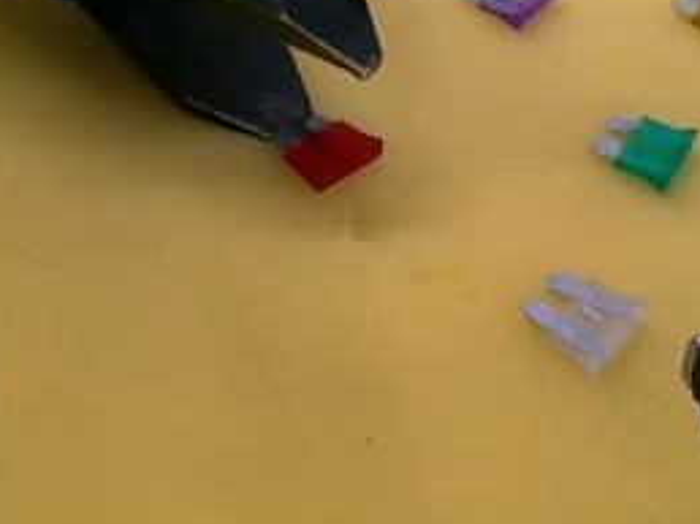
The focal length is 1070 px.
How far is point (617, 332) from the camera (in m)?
0.20
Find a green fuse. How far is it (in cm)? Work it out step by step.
Location: (655, 147)
Edges: (609, 123), (683, 162)
Size in pixels = √((683 - 609)² + (162 - 123)²) = 84 px
Physical size ≈ 1.8 cm
Depth = focal length · physical size / size in pixels = 1070 · 1.8 / 84 = 22.9 cm
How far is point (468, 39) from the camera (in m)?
0.25
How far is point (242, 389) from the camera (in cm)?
18.5
